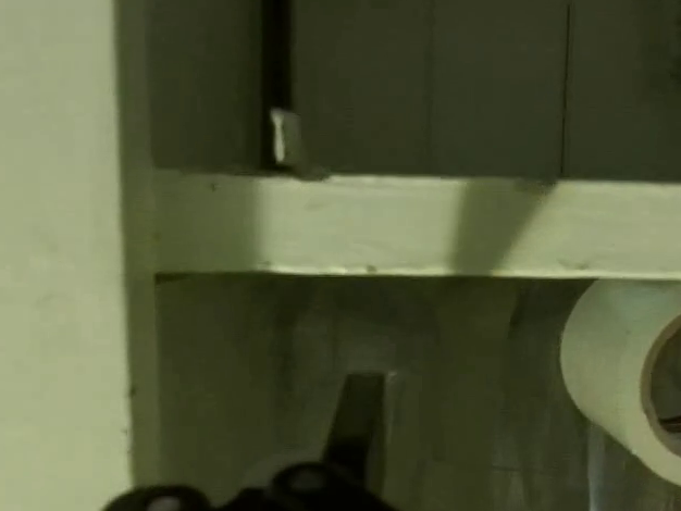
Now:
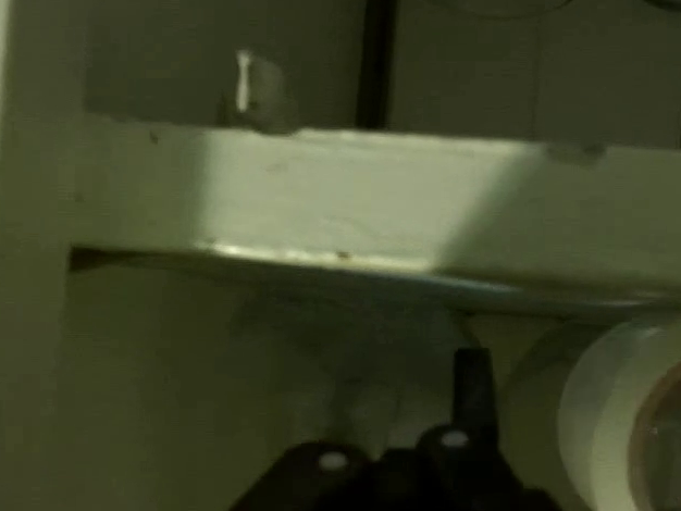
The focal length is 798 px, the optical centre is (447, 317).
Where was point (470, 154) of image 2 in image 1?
[461, 190]
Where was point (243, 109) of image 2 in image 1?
[280, 159]
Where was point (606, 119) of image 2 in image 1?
[498, 45]
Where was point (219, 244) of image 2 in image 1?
[273, 265]
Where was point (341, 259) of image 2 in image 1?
[369, 271]
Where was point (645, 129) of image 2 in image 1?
[534, 55]
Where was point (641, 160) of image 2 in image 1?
[583, 189]
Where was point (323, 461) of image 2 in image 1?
on the gripper
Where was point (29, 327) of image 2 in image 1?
[146, 346]
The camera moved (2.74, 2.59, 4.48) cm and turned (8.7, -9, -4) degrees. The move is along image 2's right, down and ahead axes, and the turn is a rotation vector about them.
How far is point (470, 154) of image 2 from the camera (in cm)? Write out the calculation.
In image 1: (461, 190)
Lens distortion: small
Without the rotation = (461, 190) rotated by (-8.7, 9, 4) degrees = (592, 317)
Disparity in y = 317 - 154 = 163 px
Pixels from centre = 317 - 317 = 0 px
Depth = (focal length * move down - pixels from centre * move ahead) / disparity = (798 * 2.59 - 0 * 4.48) / 163 = (2066.82 - 0) / 163 = 2066.82 / 163 = 12.7 cm
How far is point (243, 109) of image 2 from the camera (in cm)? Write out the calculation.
In image 1: (280, 159)
Lens distortion: small
Without the rotation = (280, 159) rotated by (-8.7, 9, 4) degrees = (416, 278)
Disparity in x = 416 - 243 = 173 px
Pixels from centre = 416 - 447 = -31 px
Depth = (focal length * move right - pixels from centre * move ahead) / disparity = (798 * 2.74 - (-31) * 4.48) / 173 = (2186.52 - (-138.88)) / 173 = 2325.4 / 173 = 13.4 cm
